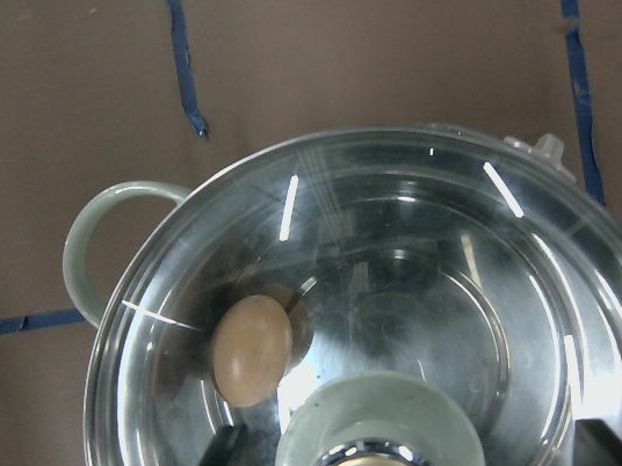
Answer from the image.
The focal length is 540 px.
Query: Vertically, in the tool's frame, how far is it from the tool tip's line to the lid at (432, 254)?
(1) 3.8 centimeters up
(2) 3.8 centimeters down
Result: 1
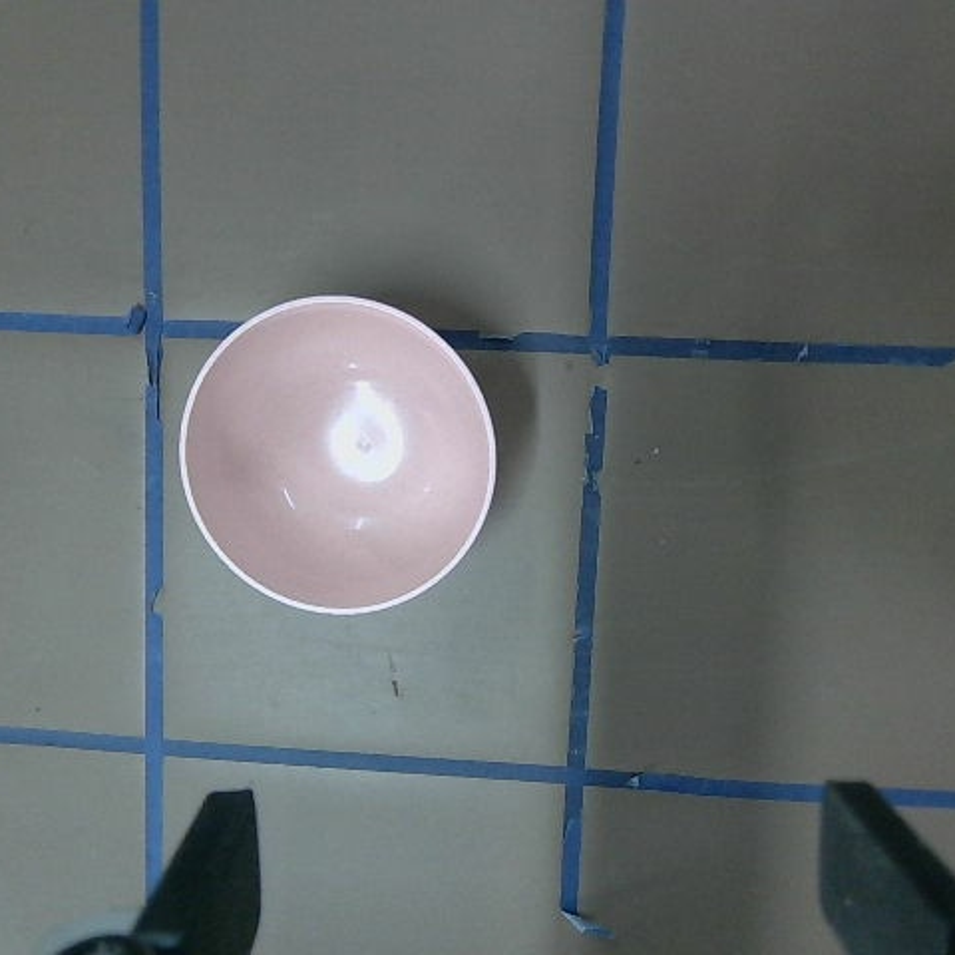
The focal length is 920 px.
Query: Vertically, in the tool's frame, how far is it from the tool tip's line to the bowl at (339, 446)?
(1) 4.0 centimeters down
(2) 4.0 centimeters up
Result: 2
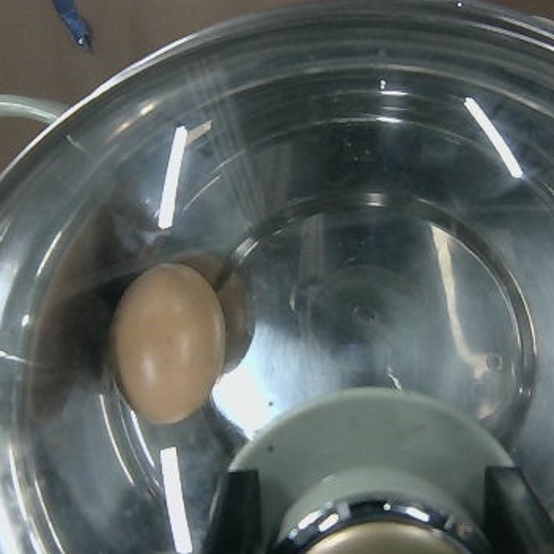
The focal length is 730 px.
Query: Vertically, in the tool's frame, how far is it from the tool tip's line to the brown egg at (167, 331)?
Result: 1.9 centimeters up
